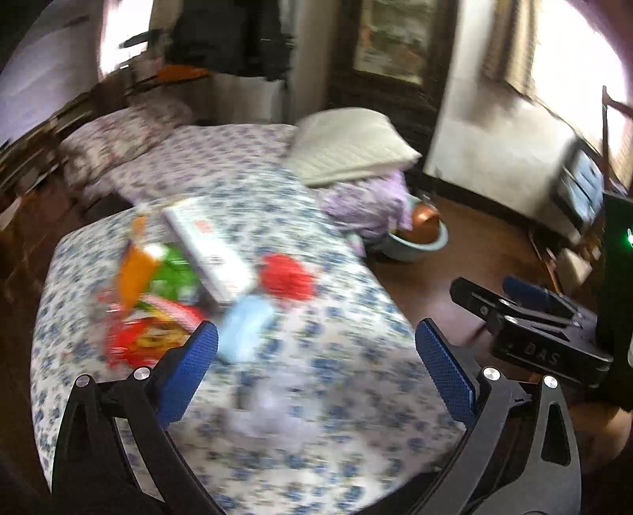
How far is pixel <432, 330> from where the picture was taken? I need it in centimeters. A rough figure will do. I'd estimate 9 cm.
Pixel <195, 166> is how far from the camera? I need it in centimeters. A rough figure will do. About 81 cm from the camera.
Could you estimate how far pixel <173, 388> is from the camera? I need it in centimeters. A rough figure will do. 6 cm from the camera.
Find the distance between pixel <405, 100> and the camera. I need it in centimeters. A rough figure will do. About 97 cm from the camera.
Less than 77 cm from the camera: is that where pixel <399, 262> is? No.
